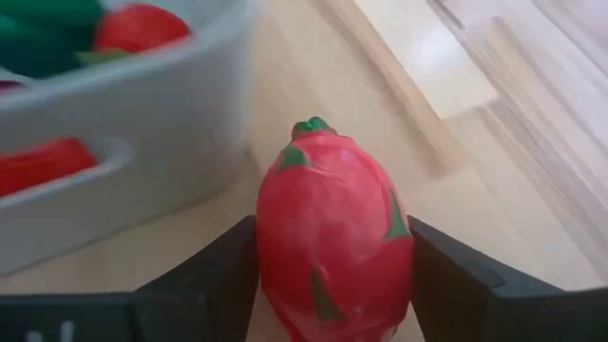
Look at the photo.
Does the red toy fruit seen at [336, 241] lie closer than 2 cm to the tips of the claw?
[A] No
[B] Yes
A
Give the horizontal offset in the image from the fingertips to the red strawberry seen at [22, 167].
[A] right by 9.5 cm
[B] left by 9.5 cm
B
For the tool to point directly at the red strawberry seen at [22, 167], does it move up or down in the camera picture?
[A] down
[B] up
B
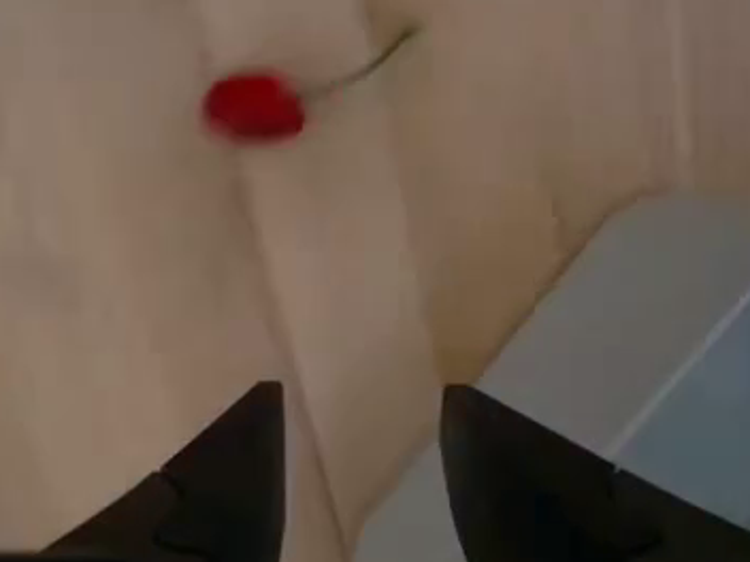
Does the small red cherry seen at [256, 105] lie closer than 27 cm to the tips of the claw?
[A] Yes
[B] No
A
